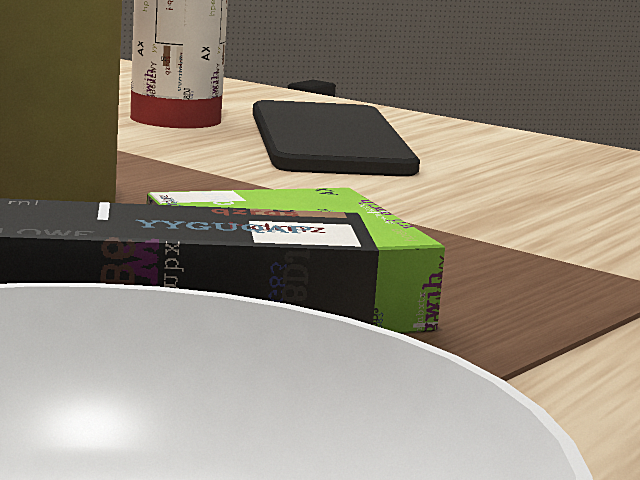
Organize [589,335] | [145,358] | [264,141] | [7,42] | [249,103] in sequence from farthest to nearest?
[249,103]
[264,141]
[7,42]
[589,335]
[145,358]

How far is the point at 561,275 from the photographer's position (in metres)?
0.525

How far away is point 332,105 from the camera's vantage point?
79.4cm

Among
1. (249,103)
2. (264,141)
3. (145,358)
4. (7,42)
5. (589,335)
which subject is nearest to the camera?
(145,358)

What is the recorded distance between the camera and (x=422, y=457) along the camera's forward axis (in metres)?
0.306

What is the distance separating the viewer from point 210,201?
1.570ft

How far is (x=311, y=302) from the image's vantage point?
1.260 feet

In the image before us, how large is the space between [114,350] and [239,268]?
0.049 metres

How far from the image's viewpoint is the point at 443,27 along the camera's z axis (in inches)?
139.63

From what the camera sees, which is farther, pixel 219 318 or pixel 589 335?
pixel 589 335

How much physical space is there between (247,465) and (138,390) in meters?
0.034

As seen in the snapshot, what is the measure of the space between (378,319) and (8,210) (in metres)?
0.118

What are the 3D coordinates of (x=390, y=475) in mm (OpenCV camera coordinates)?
(15, 49, 307)

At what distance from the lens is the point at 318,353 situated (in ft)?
1.103

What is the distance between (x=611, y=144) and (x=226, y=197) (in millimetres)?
3420

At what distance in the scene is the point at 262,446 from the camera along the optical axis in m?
0.326

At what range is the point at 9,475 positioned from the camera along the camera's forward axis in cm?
31.9

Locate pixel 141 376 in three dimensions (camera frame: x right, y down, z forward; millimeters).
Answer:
(-42, 32, 341)

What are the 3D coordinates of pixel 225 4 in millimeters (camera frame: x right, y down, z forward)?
(-48, -120, 748)

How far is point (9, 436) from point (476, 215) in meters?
0.319

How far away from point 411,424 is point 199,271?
0.088 m

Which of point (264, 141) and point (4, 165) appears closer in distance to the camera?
point (4, 165)

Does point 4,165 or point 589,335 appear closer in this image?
point 589,335
